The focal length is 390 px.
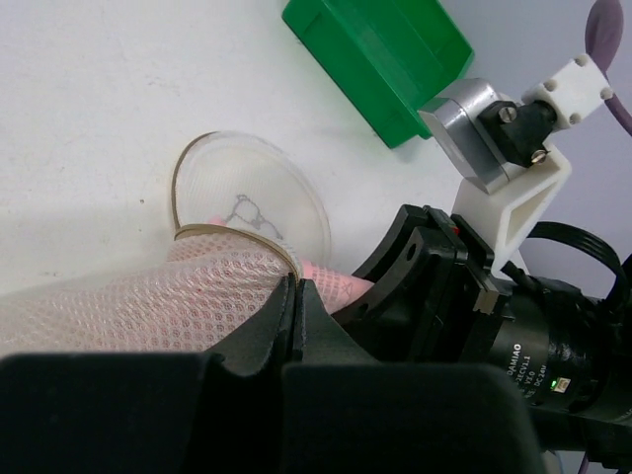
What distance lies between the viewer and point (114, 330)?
0.171 m

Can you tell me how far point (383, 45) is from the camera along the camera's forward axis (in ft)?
2.196

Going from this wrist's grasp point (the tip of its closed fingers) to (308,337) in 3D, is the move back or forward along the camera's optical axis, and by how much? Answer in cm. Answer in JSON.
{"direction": "back", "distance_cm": 6.2}

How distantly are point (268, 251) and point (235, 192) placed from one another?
182 millimetres

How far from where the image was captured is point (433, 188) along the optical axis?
55.5 centimetres

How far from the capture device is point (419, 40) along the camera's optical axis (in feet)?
2.337

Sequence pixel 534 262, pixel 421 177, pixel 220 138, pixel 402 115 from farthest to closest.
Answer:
pixel 534 262, pixel 421 177, pixel 402 115, pixel 220 138

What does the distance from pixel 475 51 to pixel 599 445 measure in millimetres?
649

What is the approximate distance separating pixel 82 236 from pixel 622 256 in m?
0.729

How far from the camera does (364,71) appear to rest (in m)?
0.456

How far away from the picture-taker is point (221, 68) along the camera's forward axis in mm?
376

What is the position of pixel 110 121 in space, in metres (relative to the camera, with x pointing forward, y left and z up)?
(0.284, 0.151, 0.087)

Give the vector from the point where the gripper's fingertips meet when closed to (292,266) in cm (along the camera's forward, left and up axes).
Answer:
(0.9, 0.3, 0.7)

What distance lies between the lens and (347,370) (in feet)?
0.108

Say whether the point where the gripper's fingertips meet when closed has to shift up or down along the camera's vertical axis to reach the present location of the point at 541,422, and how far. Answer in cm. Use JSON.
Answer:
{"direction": "down", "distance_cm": 18.9}

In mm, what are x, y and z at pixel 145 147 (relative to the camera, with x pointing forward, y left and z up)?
(294, 129, 70)

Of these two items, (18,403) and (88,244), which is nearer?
(18,403)

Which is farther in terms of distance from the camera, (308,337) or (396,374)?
(308,337)

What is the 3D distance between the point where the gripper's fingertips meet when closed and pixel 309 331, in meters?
0.058

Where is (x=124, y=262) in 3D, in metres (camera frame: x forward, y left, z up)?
(0.255, 0.126, -0.015)

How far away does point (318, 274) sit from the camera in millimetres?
172

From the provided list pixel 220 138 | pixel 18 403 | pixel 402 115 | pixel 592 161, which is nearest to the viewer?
pixel 18 403

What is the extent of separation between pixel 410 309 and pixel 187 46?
328mm

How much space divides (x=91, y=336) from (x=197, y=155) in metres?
0.188

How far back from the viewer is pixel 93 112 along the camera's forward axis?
27.8cm

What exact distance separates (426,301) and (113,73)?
11.56 inches

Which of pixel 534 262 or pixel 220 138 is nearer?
pixel 220 138
